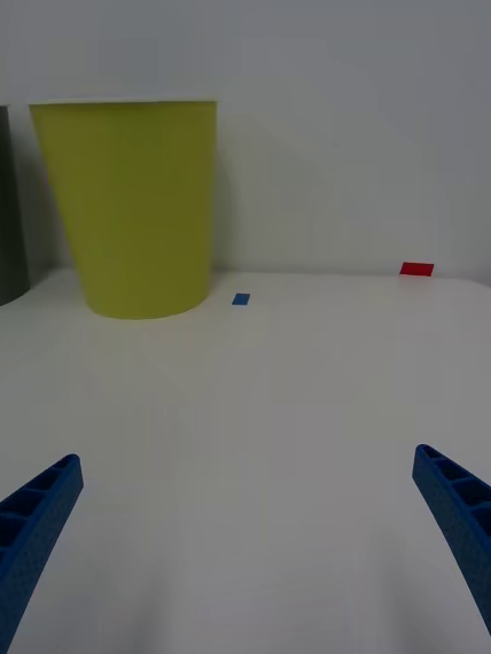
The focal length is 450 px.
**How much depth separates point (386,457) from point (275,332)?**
approx. 17.8cm

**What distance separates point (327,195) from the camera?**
approx. 61.4cm

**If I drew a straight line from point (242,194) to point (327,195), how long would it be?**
approx. 11.6cm

